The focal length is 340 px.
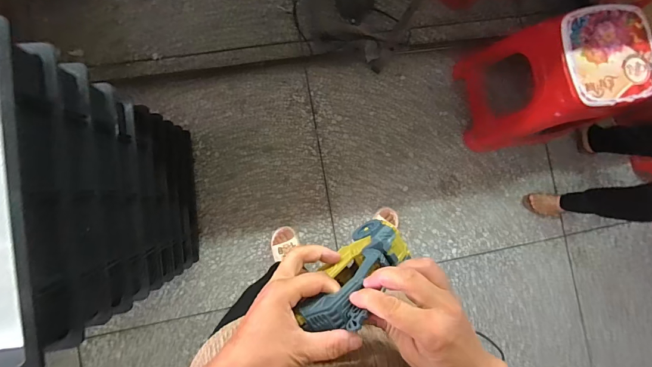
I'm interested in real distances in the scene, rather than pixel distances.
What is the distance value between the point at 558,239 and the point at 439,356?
4.102ft

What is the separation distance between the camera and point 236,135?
1231 mm

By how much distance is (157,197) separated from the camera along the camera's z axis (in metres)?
0.843

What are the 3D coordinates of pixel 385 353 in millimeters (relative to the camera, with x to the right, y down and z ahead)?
(59, 166, 339)

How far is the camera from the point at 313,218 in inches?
49.36

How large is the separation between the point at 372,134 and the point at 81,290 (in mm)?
992

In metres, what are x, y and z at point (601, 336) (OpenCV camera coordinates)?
(0.990, 0.545, 1.213)

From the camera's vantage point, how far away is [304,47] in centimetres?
125.4

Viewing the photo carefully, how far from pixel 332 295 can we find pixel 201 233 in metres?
0.986

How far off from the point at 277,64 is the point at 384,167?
55.3 cm

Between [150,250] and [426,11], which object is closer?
[150,250]

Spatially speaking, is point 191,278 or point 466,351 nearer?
point 466,351

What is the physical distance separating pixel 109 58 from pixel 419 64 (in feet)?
3.654

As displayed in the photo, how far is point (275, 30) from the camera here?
123.4cm

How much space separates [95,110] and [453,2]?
1.182m

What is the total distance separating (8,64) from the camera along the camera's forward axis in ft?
1.394

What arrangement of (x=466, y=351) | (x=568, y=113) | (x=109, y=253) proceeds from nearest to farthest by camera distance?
(x=466, y=351) → (x=109, y=253) → (x=568, y=113)

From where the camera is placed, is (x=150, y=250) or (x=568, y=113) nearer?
(x=150, y=250)

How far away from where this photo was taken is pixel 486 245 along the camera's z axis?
1283mm

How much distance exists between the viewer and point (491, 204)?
4.243ft

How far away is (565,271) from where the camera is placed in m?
1.252

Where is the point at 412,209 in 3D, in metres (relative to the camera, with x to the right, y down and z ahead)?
(0.331, 0.096, 1.291)

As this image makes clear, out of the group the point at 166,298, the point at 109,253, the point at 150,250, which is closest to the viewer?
the point at 109,253
